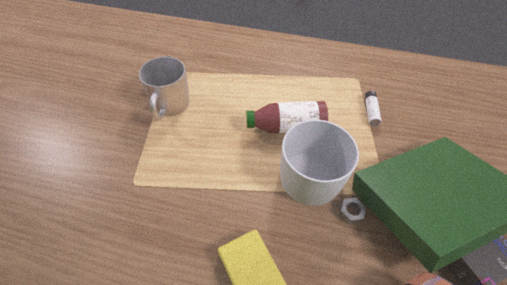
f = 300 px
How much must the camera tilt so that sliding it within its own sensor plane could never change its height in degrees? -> 36
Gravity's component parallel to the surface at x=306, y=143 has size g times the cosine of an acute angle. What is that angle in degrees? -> 4
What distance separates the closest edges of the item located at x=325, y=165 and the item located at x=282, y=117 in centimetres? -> 2.8
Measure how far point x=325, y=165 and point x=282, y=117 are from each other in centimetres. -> 10.4
